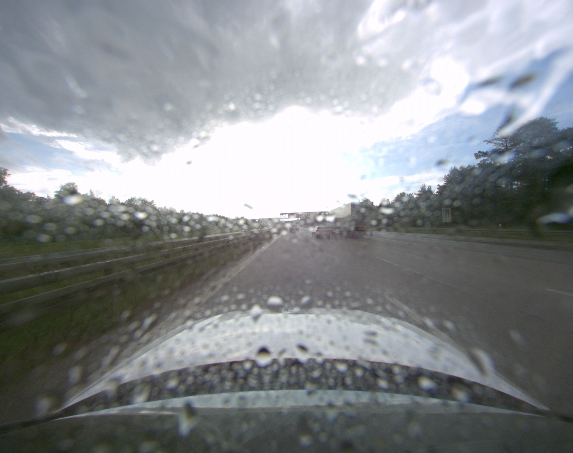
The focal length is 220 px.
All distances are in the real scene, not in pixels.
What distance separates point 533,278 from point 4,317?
34.4 ft

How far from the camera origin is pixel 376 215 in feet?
76.7

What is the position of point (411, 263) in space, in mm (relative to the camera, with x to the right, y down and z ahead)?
(4782, 1405, 8315)

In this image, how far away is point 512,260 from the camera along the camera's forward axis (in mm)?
8615

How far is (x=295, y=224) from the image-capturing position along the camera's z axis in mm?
47229

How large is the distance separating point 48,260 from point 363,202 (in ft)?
75.4

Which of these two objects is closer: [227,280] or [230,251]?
[227,280]

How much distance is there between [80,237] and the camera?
5146 cm

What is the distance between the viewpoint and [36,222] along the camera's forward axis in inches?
2108

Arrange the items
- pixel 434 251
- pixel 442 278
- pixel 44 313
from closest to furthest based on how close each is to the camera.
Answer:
pixel 44 313
pixel 442 278
pixel 434 251

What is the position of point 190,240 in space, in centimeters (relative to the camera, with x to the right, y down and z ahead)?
(-540, 76, 1256)

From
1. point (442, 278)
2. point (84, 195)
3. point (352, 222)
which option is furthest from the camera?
point (84, 195)

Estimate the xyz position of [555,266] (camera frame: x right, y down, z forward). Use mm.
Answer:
(9250, 1354, 7391)

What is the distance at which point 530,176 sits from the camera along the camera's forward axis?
3065 centimetres

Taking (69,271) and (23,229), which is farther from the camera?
(23,229)

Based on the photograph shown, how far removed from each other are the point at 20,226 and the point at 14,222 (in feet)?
24.8

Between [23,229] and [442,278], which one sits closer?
[442,278]

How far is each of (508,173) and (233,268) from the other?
49.6 m

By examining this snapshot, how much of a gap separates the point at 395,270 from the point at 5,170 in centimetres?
6545

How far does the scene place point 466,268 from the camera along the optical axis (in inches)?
284

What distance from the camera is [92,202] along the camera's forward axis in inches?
2190

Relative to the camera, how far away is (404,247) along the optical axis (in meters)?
14.3

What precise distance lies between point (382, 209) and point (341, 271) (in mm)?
18112
